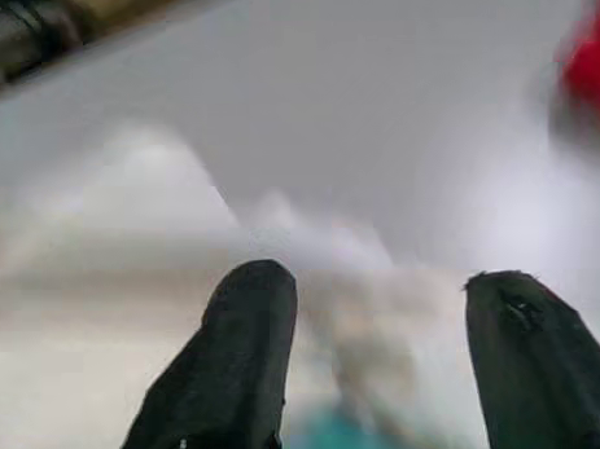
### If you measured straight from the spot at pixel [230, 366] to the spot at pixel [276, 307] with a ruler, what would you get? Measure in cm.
Roughly 2.0 cm.

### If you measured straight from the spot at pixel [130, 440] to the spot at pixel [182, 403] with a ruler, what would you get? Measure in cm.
Roughly 0.8 cm.

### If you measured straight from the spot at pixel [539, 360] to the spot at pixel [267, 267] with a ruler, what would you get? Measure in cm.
Roughly 4.9 cm.

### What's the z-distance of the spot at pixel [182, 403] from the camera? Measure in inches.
Its depth is about 2.4 in.

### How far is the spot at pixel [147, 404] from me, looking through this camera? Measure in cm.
The spot at pixel [147, 404] sits about 6.5 cm away.

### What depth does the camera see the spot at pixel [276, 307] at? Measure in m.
About 0.084 m from the camera.

